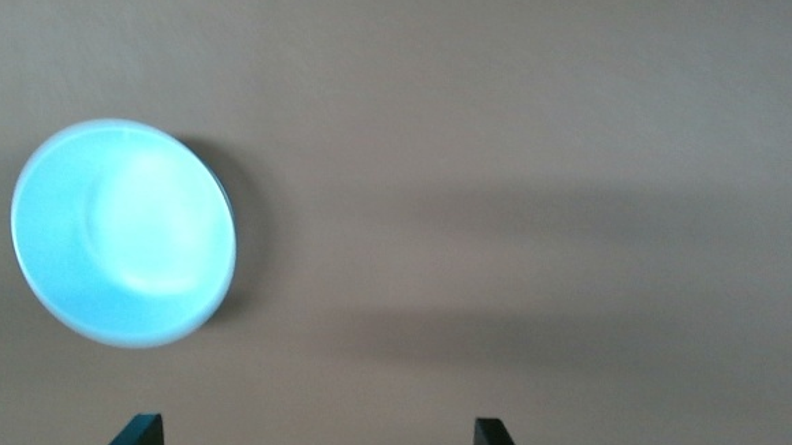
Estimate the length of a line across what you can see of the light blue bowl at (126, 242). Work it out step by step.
Real size ≈ 12.6 cm
Edge pixels: (38, 149), (206, 317)
Size in the image = √((206 - 38)² + (317 - 149)²) = 238 px
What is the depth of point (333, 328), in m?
0.34
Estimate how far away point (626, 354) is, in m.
0.34
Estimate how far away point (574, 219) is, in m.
0.32
